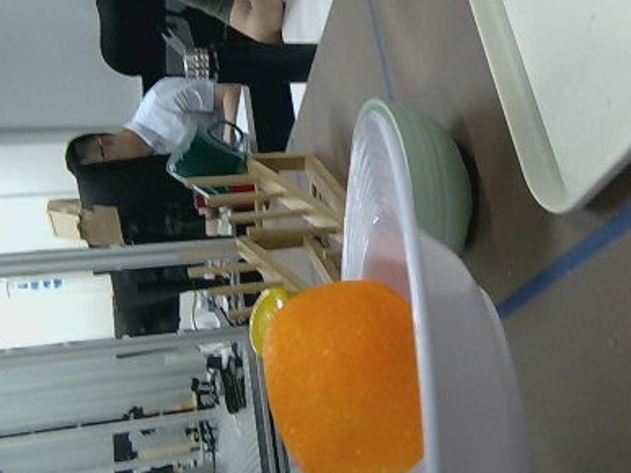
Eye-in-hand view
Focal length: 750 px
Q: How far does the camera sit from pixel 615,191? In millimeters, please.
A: 343 millimeters
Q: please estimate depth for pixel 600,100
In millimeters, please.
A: 340 millimeters
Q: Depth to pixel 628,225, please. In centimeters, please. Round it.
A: 34 centimeters
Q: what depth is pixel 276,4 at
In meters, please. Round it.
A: 1.45 meters
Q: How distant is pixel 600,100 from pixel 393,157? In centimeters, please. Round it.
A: 19 centimeters
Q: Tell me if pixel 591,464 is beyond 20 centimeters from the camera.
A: yes
